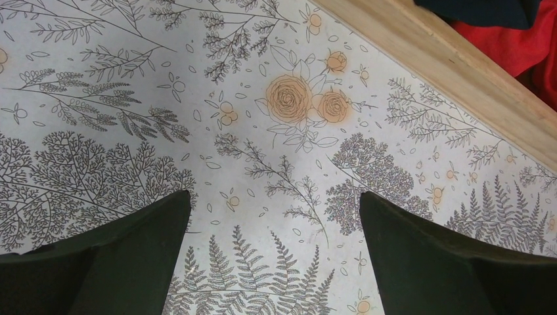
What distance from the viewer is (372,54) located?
0.25 meters

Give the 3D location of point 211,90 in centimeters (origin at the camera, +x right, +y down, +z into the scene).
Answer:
(-5.1, -5.2, 21.1)

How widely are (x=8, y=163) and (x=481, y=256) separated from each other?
0.24 metres

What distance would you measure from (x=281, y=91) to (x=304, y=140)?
0.143ft

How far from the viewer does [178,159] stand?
20.5 cm

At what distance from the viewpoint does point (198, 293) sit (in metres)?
0.21

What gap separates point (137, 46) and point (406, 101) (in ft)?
0.76

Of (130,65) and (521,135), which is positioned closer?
(130,65)

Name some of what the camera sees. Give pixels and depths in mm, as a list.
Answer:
- worktop [197,98]: 208 mm

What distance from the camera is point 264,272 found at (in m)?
0.23

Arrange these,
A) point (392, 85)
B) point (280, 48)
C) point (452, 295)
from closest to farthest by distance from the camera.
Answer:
point (452, 295) → point (280, 48) → point (392, 85)

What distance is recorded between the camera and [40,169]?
0.588 ft

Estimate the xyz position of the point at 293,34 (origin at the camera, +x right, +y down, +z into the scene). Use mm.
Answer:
(12, -103, 230)

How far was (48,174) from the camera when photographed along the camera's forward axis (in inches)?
7.11

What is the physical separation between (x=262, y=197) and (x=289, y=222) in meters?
0.03

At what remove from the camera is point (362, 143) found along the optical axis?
0.25 m

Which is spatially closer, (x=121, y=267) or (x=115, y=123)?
(x=121, y=267)

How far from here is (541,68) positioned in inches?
10.68
